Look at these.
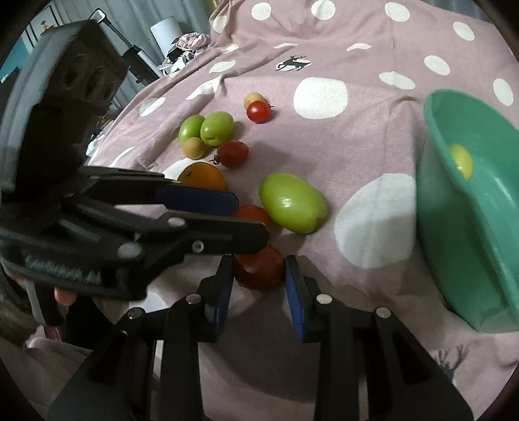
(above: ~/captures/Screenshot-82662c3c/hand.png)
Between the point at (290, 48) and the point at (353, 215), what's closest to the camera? point at (353, 215)
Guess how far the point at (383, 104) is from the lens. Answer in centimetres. 16.3
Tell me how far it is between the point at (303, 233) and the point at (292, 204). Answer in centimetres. 2.5
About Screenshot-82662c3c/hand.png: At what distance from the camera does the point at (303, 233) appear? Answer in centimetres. 13.7
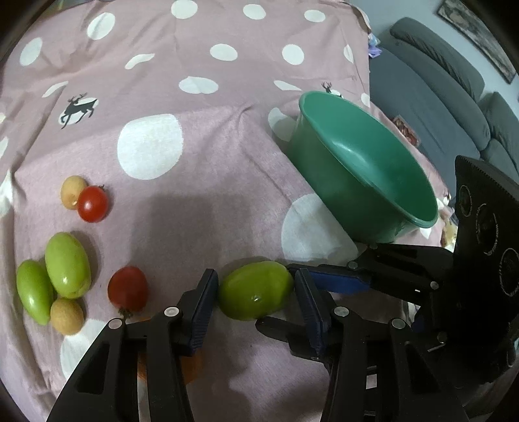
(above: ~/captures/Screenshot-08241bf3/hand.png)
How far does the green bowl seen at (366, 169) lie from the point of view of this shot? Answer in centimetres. 27.8
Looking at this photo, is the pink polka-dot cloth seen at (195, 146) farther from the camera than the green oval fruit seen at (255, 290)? Yes.
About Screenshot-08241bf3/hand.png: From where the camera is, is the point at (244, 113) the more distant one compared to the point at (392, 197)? No.
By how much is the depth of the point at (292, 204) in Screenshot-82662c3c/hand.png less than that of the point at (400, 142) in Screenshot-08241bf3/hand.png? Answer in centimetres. 10.6
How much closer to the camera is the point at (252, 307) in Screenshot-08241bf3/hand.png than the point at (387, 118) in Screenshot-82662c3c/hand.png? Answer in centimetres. 5.7
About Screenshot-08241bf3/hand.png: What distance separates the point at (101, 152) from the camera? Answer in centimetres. 13.3
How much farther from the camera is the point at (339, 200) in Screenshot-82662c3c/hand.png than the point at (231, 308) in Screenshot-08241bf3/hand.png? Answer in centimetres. 3.5
